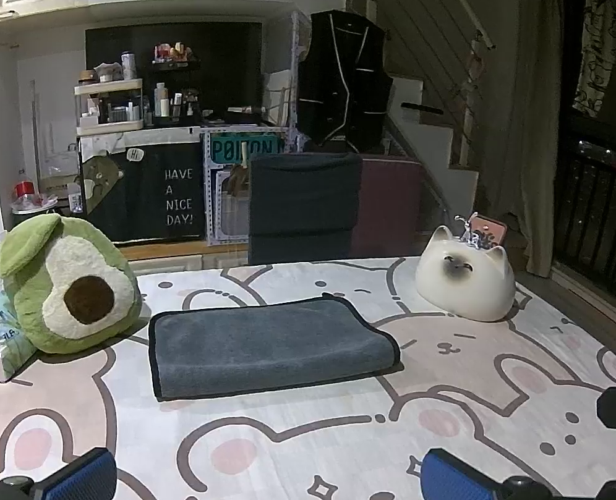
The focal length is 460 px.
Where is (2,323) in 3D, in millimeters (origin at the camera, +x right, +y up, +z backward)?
(-368, -73, -468)

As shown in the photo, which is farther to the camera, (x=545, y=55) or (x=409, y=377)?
(x=545, y=55)

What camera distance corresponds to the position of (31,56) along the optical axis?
6.550 ft

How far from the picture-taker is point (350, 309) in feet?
2.166

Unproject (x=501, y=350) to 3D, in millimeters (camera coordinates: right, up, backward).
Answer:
(281, -133, -613)

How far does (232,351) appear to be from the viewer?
541 millimetres

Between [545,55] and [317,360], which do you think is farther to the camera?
[545,55]

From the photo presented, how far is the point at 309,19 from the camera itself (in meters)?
2.002

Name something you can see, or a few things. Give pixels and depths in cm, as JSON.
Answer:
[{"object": "green avocado-shaped plush cushion", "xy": [66, 293], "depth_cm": 51.0}, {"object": "white ceramic cat-shaped ornament", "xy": [465, 280], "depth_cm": 68.3}, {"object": "gray towel", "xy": [270, 347], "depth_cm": 56.2}, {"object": "worktop", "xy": [245, 469], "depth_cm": 38.3}]

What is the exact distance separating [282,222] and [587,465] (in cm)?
115.8

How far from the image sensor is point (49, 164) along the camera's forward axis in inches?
88.16

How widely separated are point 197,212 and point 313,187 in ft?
3.262

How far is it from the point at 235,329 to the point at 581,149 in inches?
117.58

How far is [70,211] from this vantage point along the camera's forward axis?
7.142 ft

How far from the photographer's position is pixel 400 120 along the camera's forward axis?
2.331 m

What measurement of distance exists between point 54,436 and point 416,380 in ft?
1.372

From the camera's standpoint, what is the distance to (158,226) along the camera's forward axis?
2226mm

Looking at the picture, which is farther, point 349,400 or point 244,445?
point 349,400
